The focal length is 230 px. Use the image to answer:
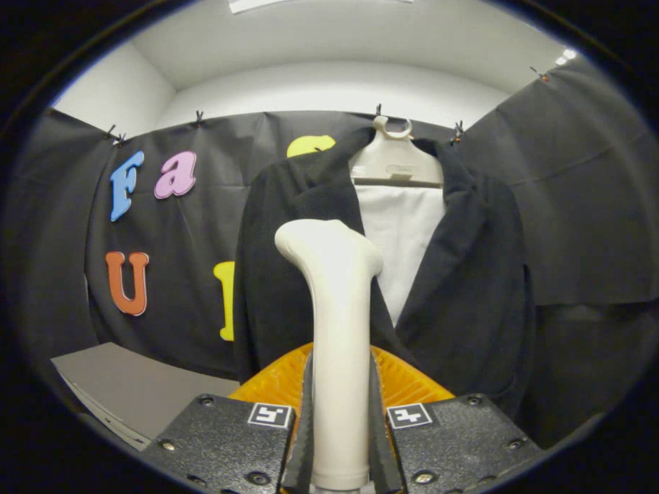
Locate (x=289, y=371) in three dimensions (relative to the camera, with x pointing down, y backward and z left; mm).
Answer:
(73, -101, 22)

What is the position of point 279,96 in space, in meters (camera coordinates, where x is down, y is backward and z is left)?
(-0.777, -0.799, 0.239)

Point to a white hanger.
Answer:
[395,160]

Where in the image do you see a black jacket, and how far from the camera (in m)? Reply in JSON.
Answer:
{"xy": [468, 278], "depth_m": 0.233}

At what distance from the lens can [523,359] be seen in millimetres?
210

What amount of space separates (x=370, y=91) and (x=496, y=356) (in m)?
1.182

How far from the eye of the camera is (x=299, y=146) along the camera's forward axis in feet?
2.453

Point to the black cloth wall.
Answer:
[598,207]

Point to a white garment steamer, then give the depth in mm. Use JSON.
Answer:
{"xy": [337, 335], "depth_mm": 111}

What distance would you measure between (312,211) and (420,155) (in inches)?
7.85

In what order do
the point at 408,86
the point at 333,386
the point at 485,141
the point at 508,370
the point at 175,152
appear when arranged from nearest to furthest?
1. the point at 333,386
2. the point at 508,370
3. the point at 485,141
4. the point at 175,152
5. the point at 408,86

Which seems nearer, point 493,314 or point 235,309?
point 493,314

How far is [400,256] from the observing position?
257mm

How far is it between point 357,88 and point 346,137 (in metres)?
0.863

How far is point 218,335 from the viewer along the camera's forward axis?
654 millimetres

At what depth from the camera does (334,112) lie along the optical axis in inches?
30.82

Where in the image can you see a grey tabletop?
(124,385)

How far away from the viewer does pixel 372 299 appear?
215 millimetres

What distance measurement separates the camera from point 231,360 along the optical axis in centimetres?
64.8

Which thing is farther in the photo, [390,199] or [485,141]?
[485,141]

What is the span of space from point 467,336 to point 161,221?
3.082 feet

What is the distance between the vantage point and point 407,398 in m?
0.073
